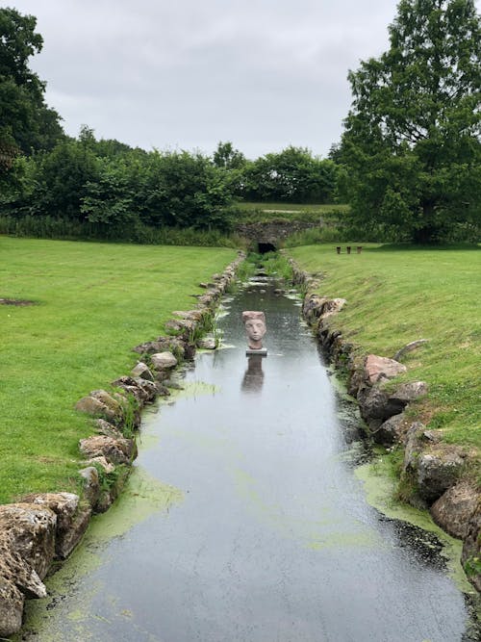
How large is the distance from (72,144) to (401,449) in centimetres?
4986

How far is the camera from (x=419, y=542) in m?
6.99

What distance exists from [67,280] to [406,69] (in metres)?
24.9

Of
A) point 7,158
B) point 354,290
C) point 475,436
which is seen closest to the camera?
point 475,436

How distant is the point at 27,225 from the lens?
49.0 metres

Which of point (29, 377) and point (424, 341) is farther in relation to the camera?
point (424, 341)

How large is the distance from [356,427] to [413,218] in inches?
1152

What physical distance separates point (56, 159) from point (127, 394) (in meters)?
45.4

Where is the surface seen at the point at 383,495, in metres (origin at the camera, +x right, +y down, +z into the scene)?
(1.82, 2.22, 8.19)

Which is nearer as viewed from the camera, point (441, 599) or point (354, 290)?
point (441, 599)

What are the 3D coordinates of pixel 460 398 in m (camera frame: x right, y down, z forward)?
(3.15, 1.12, 9.21)

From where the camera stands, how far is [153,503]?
7.73m

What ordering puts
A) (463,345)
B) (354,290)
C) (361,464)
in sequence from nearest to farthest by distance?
(361,464)
(463,345)
(354,290)

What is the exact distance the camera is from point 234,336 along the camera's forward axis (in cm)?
1866

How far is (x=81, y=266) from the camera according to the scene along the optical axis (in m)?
29.8

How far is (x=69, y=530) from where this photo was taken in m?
6.50

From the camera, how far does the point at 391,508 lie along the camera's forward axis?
25.7 ft

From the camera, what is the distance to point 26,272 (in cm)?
2608

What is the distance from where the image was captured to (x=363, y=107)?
4069 centimetres

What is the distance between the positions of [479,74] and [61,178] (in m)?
31.3

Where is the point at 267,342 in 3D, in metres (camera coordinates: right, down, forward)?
(0.78, 0.60, 18.22)

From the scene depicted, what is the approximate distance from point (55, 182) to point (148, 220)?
780 cm
